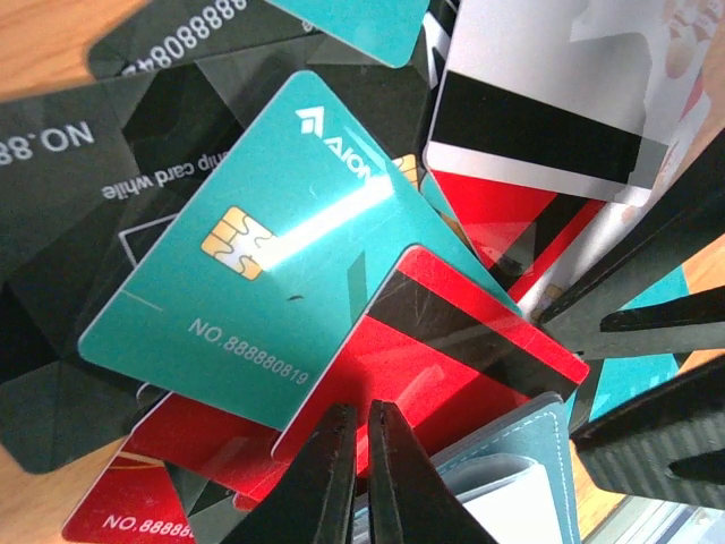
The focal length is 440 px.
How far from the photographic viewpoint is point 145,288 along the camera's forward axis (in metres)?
0.07

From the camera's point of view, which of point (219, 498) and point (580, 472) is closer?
point (219, 498)

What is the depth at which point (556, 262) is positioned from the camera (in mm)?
118

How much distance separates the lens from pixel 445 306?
98 mm

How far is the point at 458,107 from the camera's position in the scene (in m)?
0.08

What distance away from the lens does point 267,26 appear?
0.209 feet

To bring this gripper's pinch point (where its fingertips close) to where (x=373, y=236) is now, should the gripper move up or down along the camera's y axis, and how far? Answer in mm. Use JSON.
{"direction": "up", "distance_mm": 40}

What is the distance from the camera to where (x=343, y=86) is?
7.2cm

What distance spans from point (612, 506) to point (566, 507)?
125 mm

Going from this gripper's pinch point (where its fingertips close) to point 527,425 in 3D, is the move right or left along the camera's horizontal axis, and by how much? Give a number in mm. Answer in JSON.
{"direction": "right", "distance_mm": 41}

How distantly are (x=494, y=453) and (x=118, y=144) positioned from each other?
0.10 m

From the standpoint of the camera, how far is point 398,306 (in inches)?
3.60

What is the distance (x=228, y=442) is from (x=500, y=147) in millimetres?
81

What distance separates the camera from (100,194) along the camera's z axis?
2.39 inches

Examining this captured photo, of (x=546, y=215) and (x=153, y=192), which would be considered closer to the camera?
(x=153, y=192)

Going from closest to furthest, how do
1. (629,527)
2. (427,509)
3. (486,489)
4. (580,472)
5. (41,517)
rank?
(427,509)
(41,517)
(486,489)
(580,472)
(629,527)

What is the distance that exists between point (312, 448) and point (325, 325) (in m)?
0.02

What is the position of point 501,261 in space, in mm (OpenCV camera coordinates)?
(34, -2, 107)

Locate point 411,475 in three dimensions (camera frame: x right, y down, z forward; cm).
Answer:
(0.8, 2.9, 6.3)

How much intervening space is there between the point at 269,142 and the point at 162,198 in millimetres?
18

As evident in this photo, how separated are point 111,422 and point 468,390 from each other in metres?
0.08

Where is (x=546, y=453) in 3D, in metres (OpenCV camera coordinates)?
(0.050, 0.049, 0.118)

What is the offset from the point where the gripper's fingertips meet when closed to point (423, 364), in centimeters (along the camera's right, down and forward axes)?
(1.4, -1.2, 0.6)

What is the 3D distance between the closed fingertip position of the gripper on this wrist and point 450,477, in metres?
0.03

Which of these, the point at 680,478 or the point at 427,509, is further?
the point at 680,478

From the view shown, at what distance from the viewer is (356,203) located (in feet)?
0.26

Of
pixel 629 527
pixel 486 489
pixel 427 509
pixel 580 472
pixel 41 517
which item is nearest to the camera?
pixel 427 509
